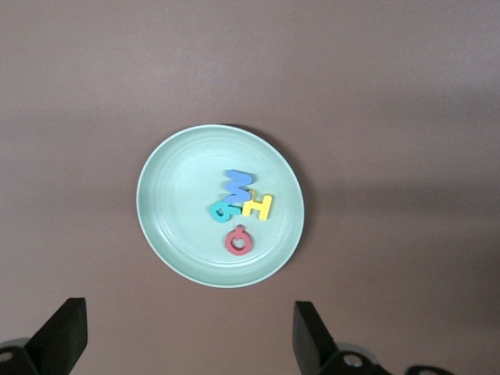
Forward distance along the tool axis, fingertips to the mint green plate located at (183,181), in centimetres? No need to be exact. 27 cm.
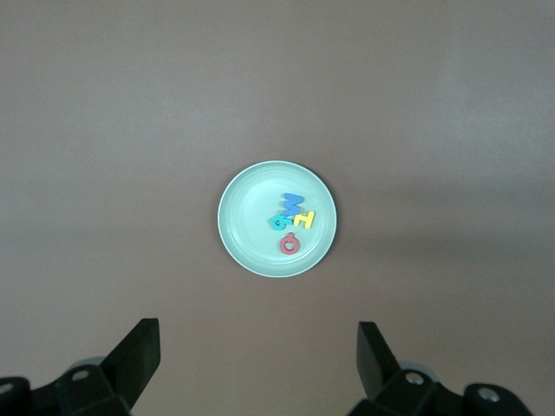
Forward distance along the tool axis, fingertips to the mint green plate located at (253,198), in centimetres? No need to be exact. 42 cm.
